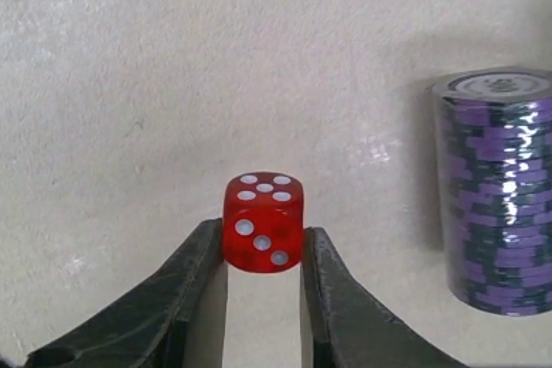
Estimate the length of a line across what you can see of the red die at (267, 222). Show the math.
Actual span: about 1.8 cm
Edge pixels: (222, 222), (303, 222)
Span in the image = 303 - 222 = 81 px
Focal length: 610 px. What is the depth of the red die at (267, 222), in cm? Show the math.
Distance = focal length * actual span / span in the image = 610 * 1.8 / 81 = 13.6 cm
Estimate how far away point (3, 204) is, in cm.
19.8
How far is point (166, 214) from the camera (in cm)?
20.4
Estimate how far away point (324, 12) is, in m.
0.188
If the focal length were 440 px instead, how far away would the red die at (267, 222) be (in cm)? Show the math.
Distance = focal length * actual span / span in the image = 440 * 1.8 / 81 = 9.8 cm
